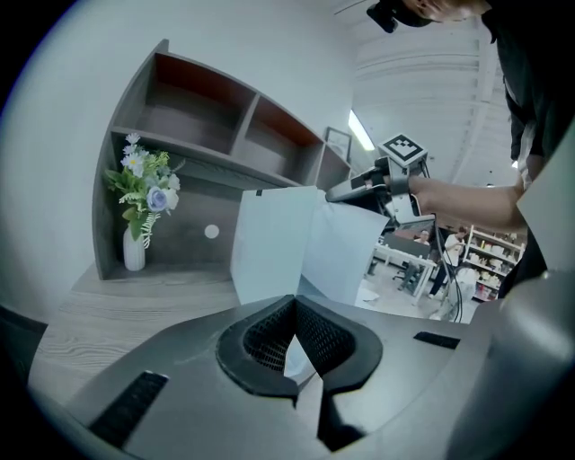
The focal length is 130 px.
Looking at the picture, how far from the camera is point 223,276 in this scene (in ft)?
1.25

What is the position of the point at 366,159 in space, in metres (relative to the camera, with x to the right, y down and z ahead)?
(2.037, -1.888, 3.192)

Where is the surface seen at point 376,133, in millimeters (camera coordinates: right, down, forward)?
(1676, -1870, 2073)

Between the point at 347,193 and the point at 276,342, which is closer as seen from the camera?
the point at 276,342

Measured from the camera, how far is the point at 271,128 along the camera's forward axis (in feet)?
1.50

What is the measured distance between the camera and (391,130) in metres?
1.82

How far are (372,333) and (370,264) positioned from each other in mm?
3445

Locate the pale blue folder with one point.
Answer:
(270,242)

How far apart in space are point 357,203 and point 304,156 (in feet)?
1.42

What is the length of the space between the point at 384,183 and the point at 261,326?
0.797ft

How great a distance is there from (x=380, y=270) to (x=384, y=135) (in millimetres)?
3257

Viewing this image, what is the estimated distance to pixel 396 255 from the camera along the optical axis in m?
1.97

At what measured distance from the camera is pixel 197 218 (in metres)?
0.39

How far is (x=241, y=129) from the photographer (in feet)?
0.96

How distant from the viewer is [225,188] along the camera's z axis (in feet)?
1.38

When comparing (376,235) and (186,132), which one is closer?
(376,235)

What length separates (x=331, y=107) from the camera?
0.62m

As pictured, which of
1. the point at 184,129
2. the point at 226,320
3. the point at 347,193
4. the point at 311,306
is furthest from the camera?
the point at 184,129
